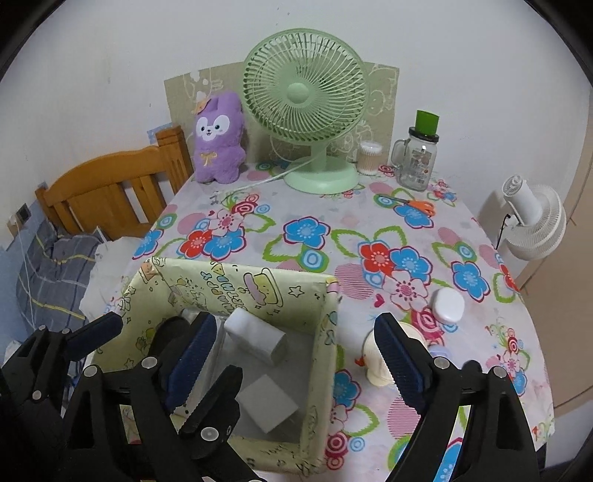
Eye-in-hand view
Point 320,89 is 22 cm above the table.
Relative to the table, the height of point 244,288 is 8 cm.
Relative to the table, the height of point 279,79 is 23 cm.
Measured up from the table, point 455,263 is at 0 cm.
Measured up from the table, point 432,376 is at 17 cm.
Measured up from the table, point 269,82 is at 23 cm.
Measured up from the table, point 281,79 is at 23 cm.
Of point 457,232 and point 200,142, point 457,232 is lower.
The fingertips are 13 cm off the table.
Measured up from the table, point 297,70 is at 25 cm.
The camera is 25 cm above the table.
